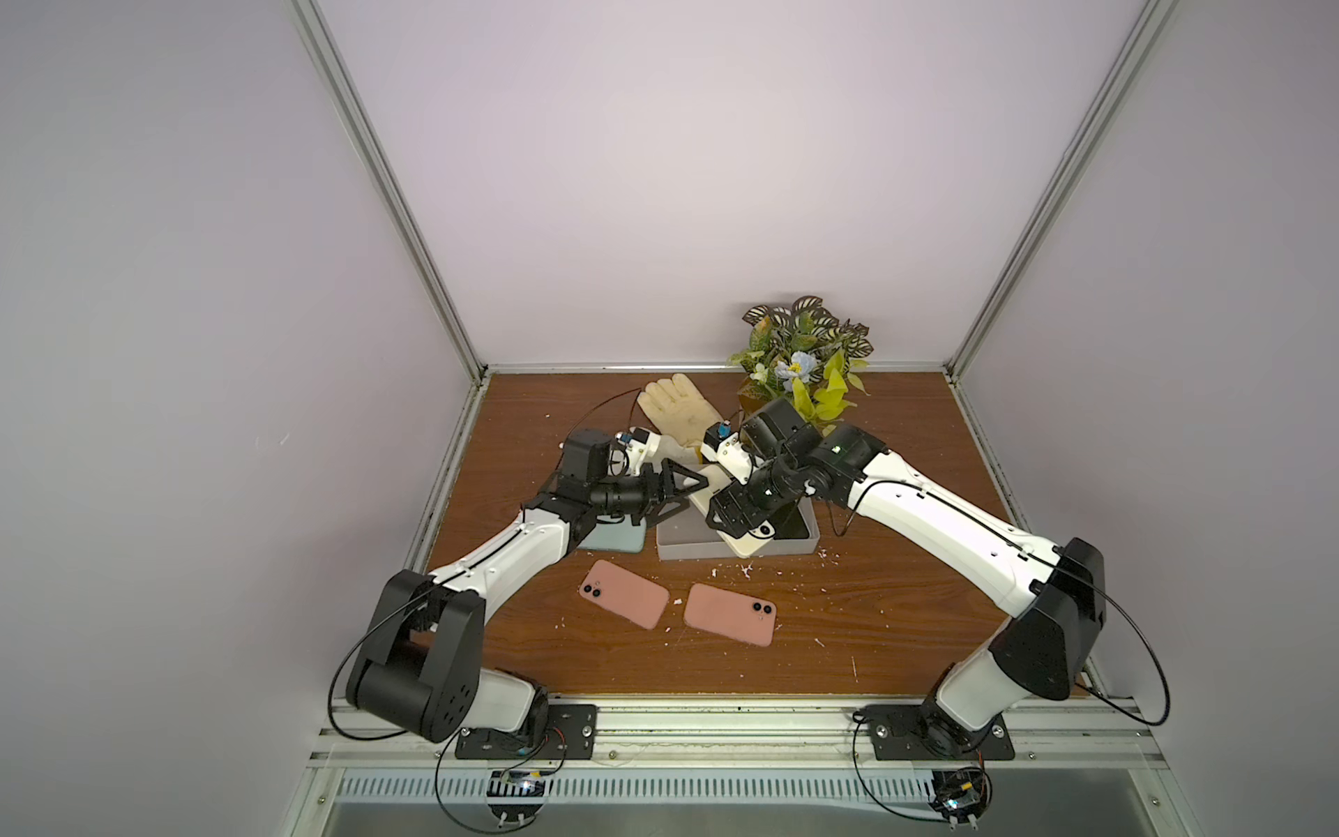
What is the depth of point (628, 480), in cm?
75.8
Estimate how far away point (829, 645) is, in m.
0.84
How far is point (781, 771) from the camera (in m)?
0.73
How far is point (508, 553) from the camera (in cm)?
54.1
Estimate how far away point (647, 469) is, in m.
0.75
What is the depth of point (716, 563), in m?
0.92
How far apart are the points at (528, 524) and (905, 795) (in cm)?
64.3
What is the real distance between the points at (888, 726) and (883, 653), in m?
0.11
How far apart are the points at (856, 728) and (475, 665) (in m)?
0.57
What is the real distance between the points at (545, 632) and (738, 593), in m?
0.33
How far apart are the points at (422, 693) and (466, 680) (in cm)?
3.7
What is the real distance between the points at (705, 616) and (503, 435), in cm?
59.2
